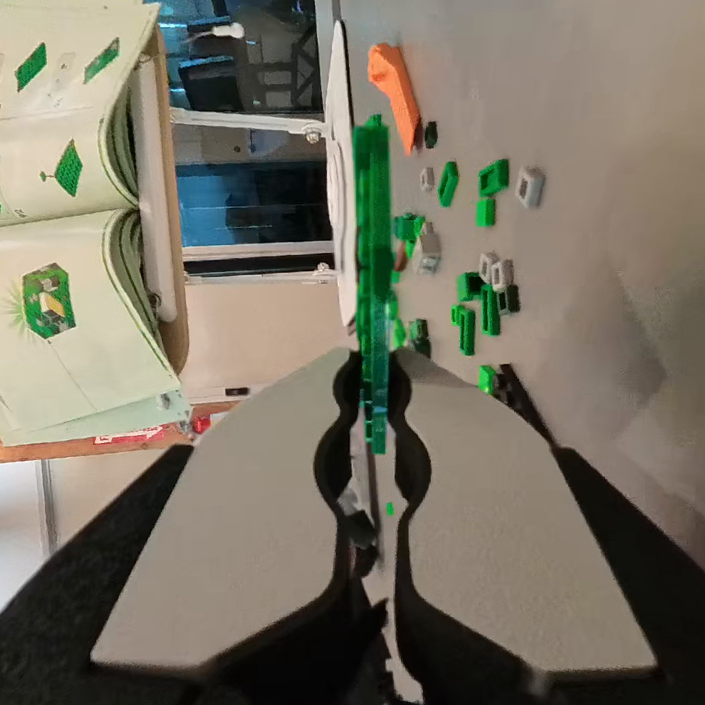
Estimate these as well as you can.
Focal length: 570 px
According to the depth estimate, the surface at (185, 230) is 4.08 meters from the camera.
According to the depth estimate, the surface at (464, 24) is 0.20 meters from the camera.
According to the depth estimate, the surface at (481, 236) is 0.19 meters from the camera.
